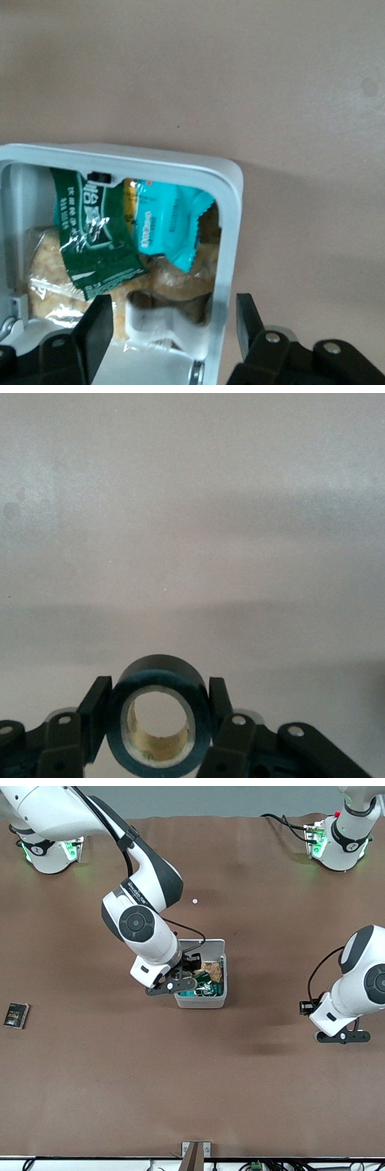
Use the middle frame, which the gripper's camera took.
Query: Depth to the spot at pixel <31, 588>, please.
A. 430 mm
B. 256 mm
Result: B. 256 mm
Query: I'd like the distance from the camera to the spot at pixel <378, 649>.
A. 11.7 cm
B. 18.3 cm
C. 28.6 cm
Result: C. 28.6 cm
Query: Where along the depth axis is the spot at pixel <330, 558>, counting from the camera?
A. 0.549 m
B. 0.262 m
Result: B. 0.262 m
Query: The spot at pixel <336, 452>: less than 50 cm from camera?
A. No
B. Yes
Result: B. Yes
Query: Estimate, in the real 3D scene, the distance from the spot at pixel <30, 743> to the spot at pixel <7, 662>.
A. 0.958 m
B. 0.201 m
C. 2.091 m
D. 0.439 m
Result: B. 0.201 m
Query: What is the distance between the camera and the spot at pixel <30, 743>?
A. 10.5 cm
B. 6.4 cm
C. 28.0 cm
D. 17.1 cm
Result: A. 10.5 cm
